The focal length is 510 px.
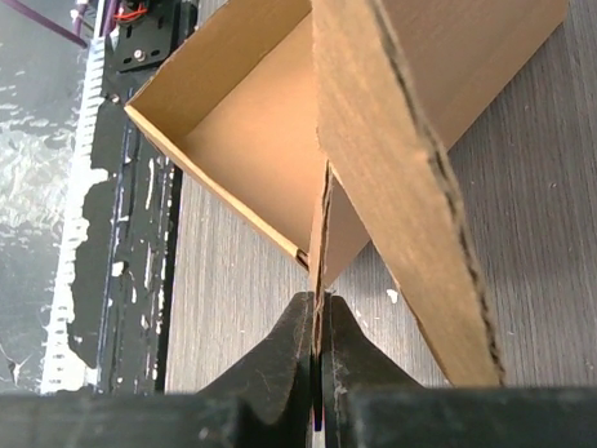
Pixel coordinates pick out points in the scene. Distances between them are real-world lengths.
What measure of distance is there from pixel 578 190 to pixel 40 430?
35.3 cm

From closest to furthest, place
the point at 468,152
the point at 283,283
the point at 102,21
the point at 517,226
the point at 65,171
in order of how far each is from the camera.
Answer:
1. the point at 517,226
2. the point at 468,152
3. the point at 283,283
4. the point at 65,171
5. the point at 102,21

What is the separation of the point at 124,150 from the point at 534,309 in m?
0.391

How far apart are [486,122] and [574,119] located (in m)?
0.057

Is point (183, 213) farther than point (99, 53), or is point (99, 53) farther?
point (99, 53)

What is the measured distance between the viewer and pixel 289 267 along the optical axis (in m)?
0.395

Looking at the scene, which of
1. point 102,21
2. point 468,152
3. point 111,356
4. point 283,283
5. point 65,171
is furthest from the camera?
point 102,21

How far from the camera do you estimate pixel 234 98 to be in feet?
1.246

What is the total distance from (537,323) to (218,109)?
266mm

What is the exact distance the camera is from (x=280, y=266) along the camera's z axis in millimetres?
399

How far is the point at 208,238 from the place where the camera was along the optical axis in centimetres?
43.4

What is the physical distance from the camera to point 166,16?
517 mm

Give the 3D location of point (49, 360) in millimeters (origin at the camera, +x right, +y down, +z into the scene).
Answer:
(-229, 126, 470)

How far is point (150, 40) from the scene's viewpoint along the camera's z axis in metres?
0.519

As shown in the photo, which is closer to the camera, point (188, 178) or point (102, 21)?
point (188, 178)

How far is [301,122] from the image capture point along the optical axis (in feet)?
1.154

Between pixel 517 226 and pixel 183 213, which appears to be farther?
pixel 183 213

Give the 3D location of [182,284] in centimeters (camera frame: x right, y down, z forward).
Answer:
(-9.8, 5.2, 43.3)

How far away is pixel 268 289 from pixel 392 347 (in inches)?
4.24

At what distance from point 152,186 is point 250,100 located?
15.3 centimetres

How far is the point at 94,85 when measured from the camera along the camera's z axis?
54.6cm

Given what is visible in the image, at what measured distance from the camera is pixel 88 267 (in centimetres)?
48.0

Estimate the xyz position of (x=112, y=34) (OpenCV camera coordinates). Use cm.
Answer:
(-19.8, -20.3, 55.6)
